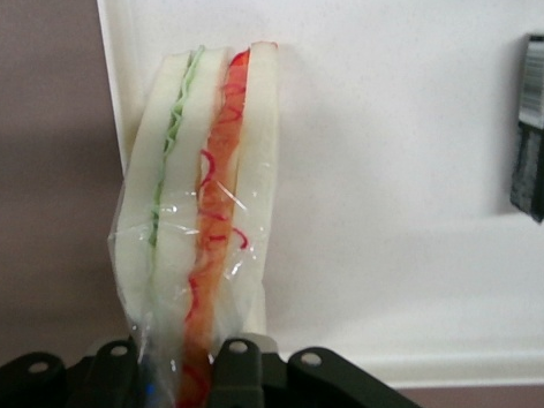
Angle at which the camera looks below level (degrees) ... 69
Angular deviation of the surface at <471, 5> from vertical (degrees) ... 90
